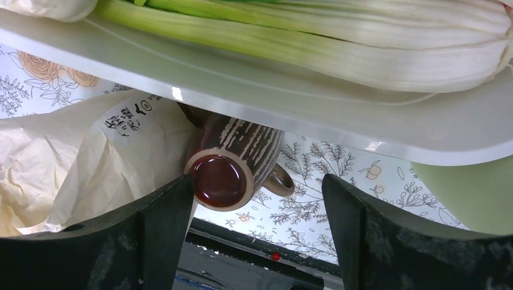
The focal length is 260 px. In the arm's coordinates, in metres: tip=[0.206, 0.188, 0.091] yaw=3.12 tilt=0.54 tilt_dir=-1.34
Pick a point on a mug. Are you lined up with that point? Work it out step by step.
Mug: at (232, 166)
Spot straight below the gripper: (257, 180)
Offset right in the picture ≈ -0.013 m
Offset up in the picture ≈ 0.011 m
Picture right, in the arm's axes = (cos(yaw), sin(yaw)) = (cos(3.12), sin(3.12)) = (-1.000, 0.022)
Picture up, in the arm's axes = (-sin(yaw), cos(yaw)) = (-0.022, -1.000)
Move = offset right × picture right + offset up × picture up = -0.013 × (-1.000, 0.022) + 0.011 × (-0.022, -1.000) = (0.013, -0.011) m
Goal = tip + move = (0.206, 0.188) + (0.013, -0.011) = (0.219, 0.177) m
Distance to move = √(0.013² + (-0.011)²) = 0.017 m
Lined up (within 0.02 m)? 0.017 < 0.02, so yes
